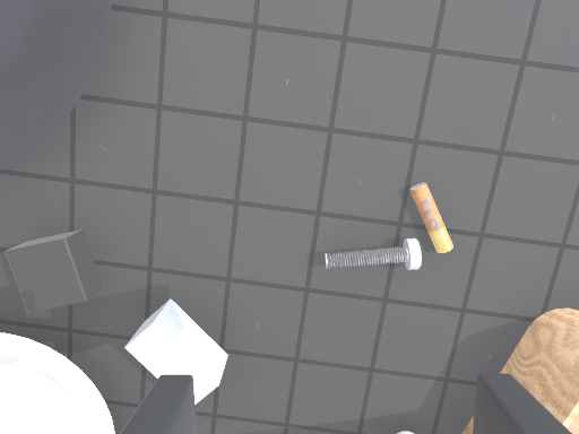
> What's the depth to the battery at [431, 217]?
Approximately 25.3 cm.
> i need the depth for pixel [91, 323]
28.6 cm.
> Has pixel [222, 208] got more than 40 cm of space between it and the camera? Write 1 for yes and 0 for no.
0
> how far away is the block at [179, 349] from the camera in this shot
Depth: 24.9 cm.
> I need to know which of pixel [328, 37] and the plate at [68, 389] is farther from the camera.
Farther: the plate at [68, 389]
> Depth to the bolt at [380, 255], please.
25.6 cm or so.
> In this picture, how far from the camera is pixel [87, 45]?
Looks like 22.6 cm.
